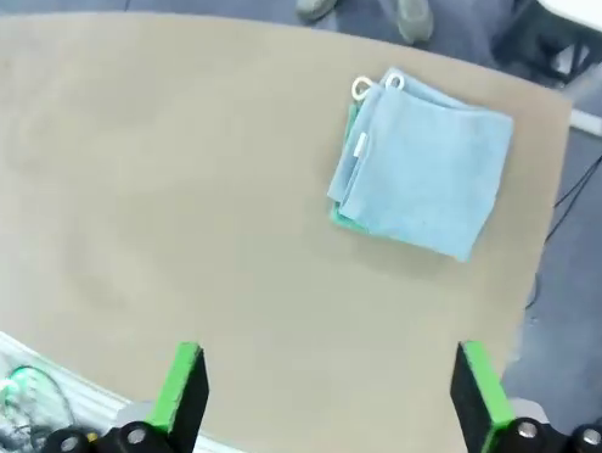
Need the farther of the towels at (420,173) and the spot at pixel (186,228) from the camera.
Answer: the spot at pixel (186,228)
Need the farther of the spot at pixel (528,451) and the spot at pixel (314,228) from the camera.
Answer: the spot at pixel (314,228)
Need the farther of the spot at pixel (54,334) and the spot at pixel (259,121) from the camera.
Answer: the spot at pixel (54,334)
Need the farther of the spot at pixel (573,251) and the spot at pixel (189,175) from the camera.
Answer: the spot at pixel (573,251)
